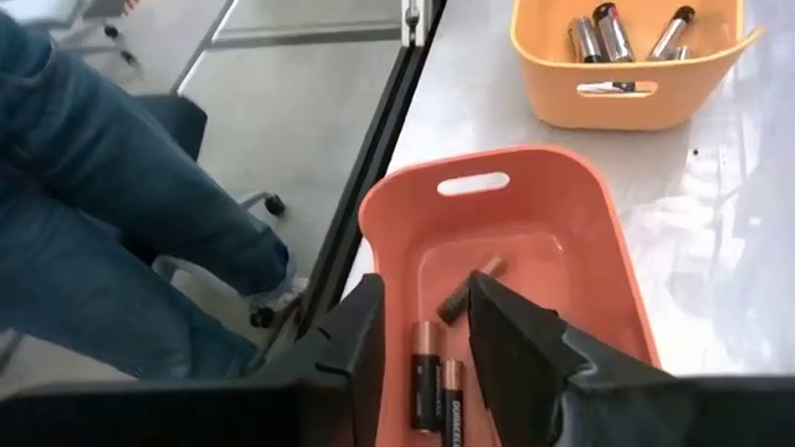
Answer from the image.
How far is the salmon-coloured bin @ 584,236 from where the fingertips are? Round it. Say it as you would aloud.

four inches

